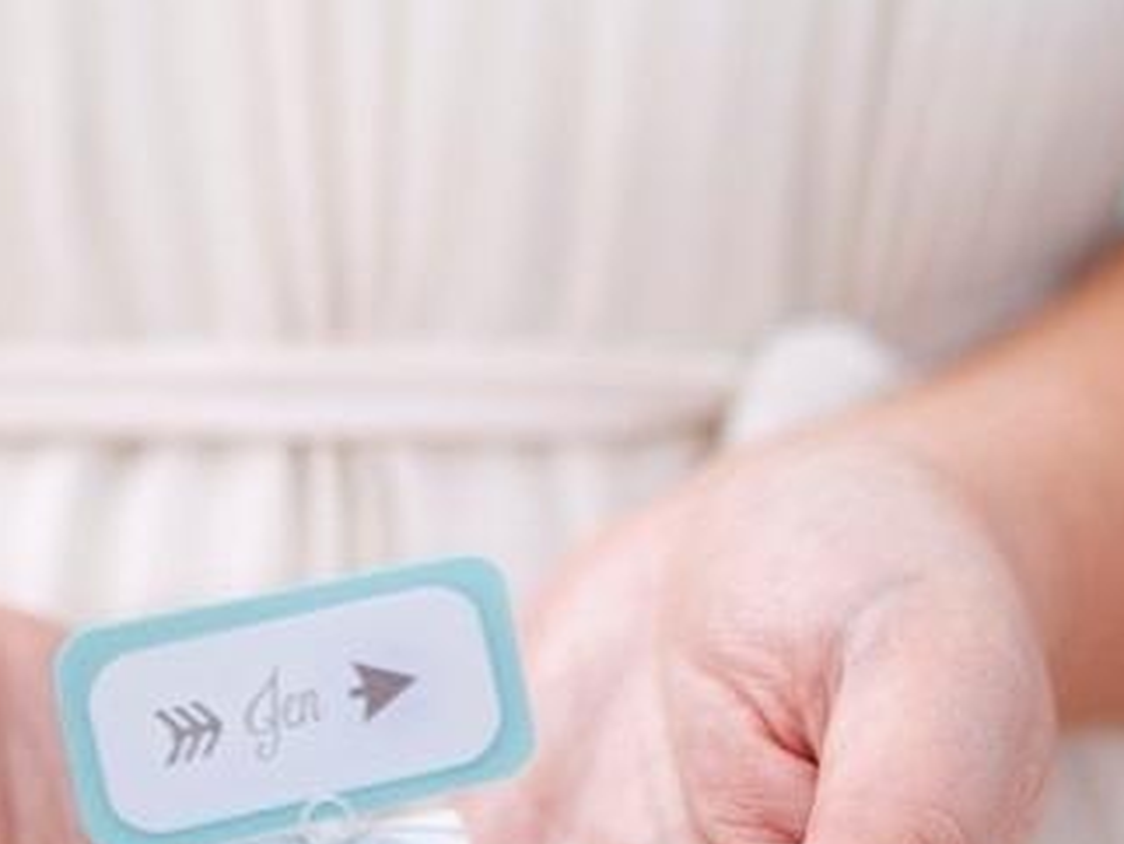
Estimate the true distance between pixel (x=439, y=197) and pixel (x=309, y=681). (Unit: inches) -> The distance is about 4.9 in.
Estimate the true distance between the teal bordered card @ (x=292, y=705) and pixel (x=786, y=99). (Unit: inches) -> The distance is about 6.3 in.
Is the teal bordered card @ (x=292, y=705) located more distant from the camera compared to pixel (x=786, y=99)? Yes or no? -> no
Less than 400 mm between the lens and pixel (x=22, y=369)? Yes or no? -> no
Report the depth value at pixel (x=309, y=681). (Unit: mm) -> I'd say 670 mm.
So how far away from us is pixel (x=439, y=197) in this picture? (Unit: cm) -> I'd estimate 77.1 cm.
